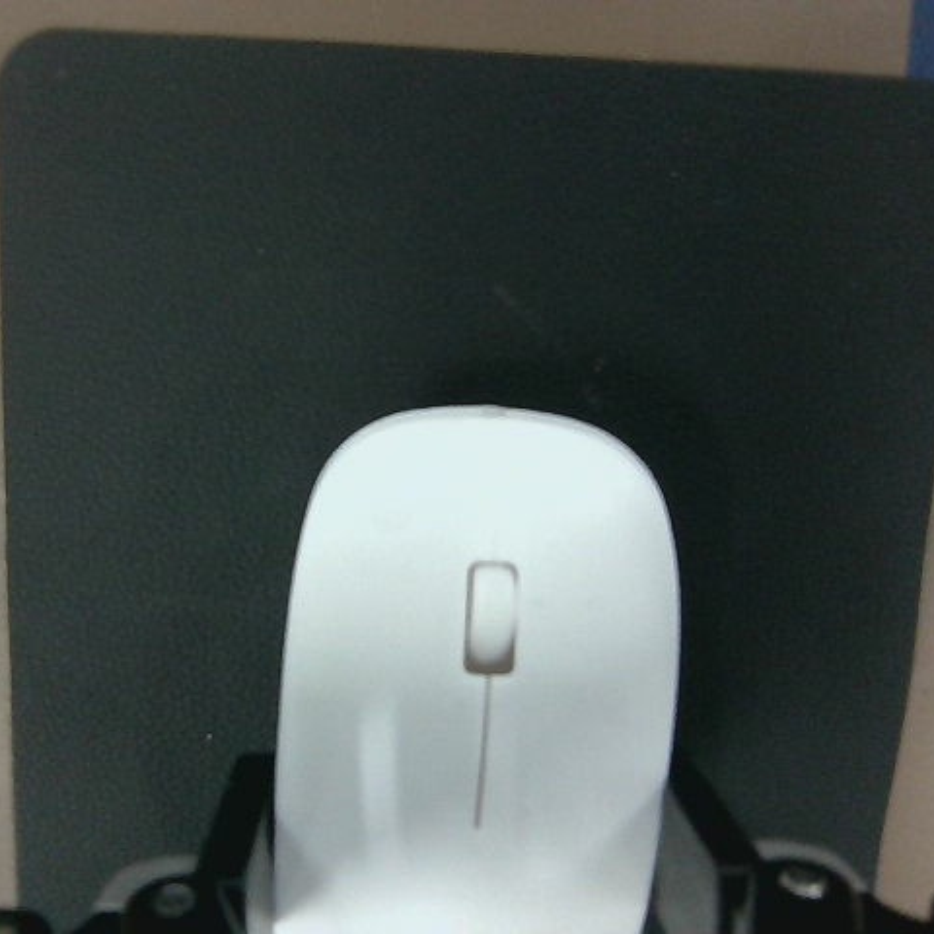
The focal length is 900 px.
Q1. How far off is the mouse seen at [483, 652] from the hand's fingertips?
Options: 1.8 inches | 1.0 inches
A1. 1.8 inches

